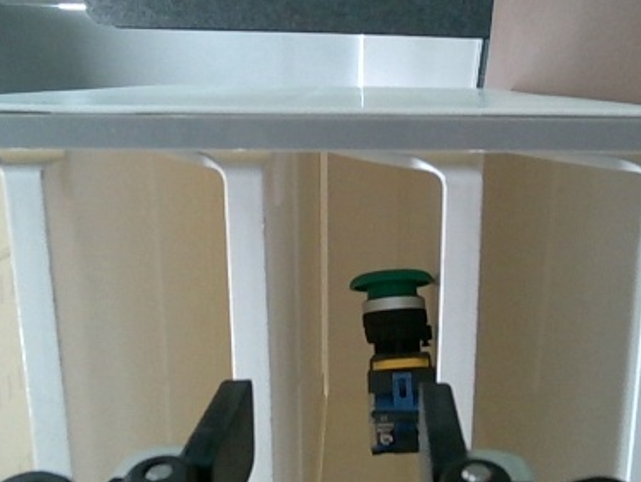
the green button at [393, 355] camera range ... 0.30 metres
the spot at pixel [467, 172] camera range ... 0.20 metres
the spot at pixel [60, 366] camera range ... 0.22 metres
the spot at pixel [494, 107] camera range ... 0.19 metres
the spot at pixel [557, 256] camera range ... 0.24 metres
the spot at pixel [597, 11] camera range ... 0.33 metres
